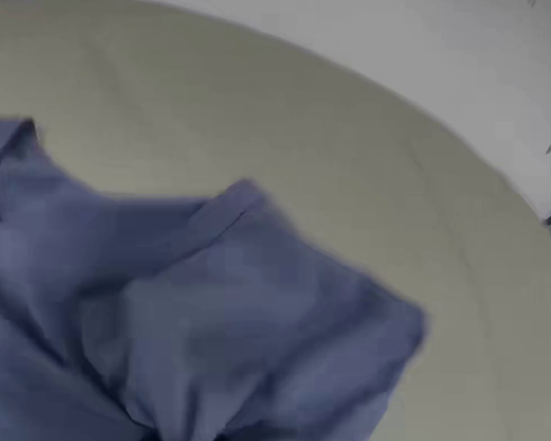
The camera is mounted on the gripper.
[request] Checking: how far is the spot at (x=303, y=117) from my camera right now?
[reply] Its depth is about 34.0 cm.
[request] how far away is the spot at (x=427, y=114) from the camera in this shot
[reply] That's 78.0 cm.
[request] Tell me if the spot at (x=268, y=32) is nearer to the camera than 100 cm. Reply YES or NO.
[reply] YES
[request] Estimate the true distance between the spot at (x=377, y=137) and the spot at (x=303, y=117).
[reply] It comes to 12.2 cm.
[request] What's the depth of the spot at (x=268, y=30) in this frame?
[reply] 71.2 cm or so.
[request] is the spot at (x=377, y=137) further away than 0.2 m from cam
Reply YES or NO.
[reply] YES
